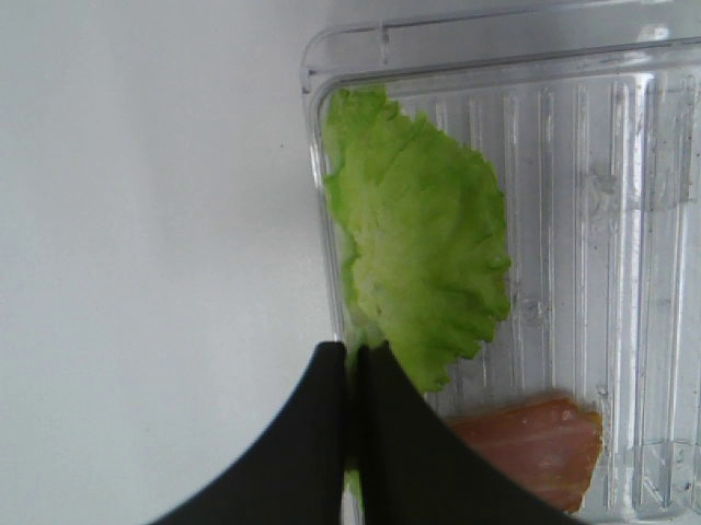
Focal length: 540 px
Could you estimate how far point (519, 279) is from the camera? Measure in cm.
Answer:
Estimated at 19.1 centimeters.
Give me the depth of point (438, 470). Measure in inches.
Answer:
About 2.8 inches from the camera.
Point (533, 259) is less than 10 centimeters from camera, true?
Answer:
No
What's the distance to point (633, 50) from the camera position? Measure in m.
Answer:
Somewhere near 0.172 meters.
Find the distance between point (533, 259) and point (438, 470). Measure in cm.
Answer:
I'd say 13.2 centimeters.
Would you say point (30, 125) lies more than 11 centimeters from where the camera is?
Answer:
Yes
